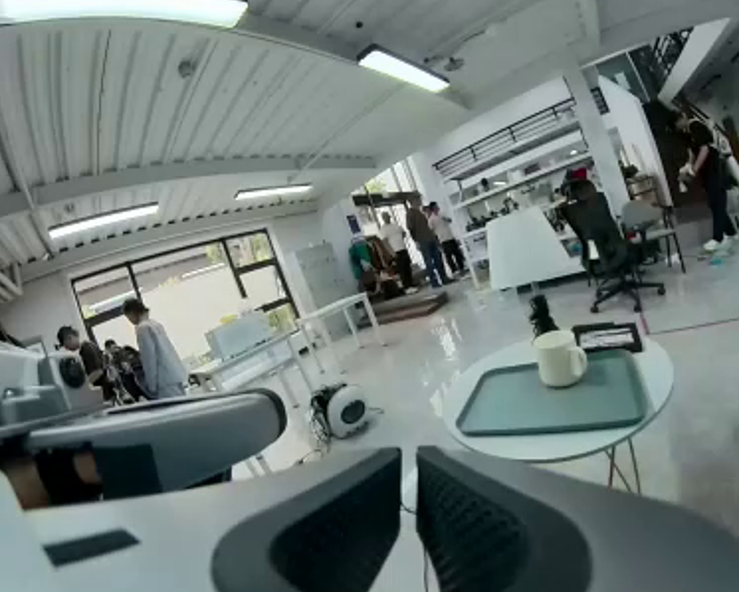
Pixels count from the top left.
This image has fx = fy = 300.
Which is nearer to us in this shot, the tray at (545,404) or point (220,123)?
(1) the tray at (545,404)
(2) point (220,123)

(1) the tray at (545,404)

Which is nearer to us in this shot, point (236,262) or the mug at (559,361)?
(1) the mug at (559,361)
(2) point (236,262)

(1) the mug at (559,361)

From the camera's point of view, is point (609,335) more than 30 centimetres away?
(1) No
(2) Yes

(2) Yes

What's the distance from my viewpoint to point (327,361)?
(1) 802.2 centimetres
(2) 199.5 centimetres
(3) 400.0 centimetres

(3) 400.0 centimetres

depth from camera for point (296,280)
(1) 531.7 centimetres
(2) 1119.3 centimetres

(1) 531.7 centimetres

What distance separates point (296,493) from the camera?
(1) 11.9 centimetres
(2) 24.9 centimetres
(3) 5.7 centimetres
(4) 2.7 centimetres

(3) 5.7 centimetres

